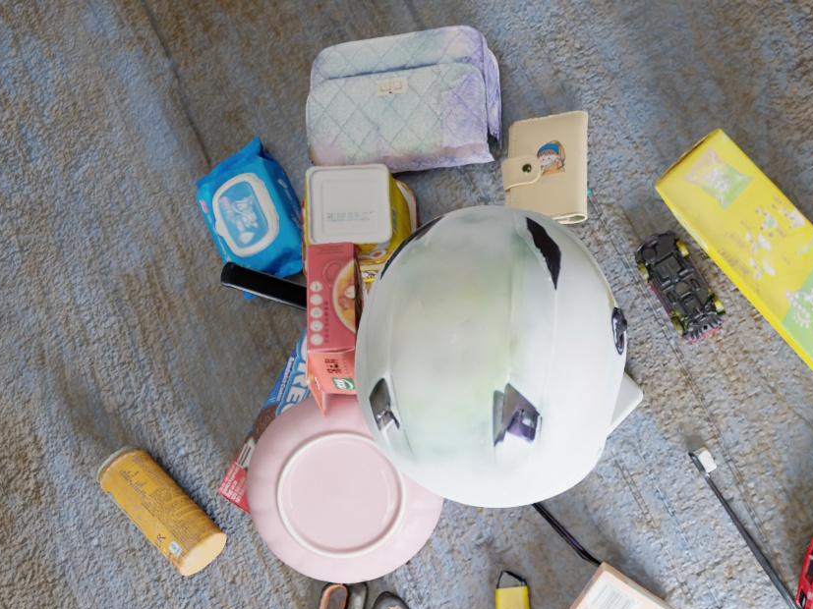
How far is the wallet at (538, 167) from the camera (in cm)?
87.2
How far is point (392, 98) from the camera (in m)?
0.864
